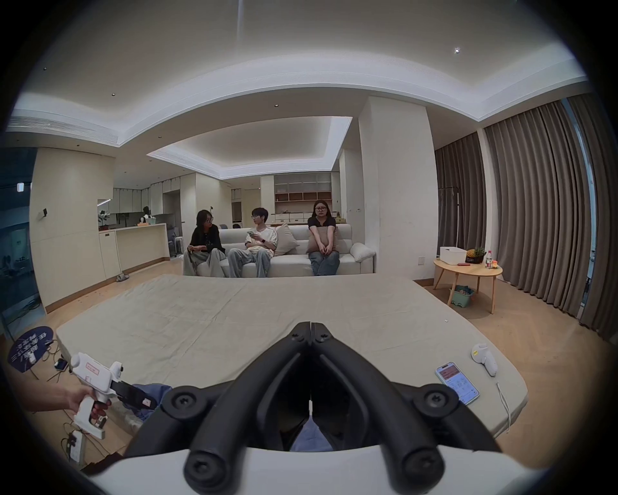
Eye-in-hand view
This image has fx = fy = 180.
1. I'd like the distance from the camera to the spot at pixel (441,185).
roughly 3.16 m
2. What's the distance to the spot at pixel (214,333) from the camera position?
roughly 0.59 m
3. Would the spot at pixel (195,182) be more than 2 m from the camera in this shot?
yes
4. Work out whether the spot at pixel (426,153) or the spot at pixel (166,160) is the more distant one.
the spot at pixel (166,160)
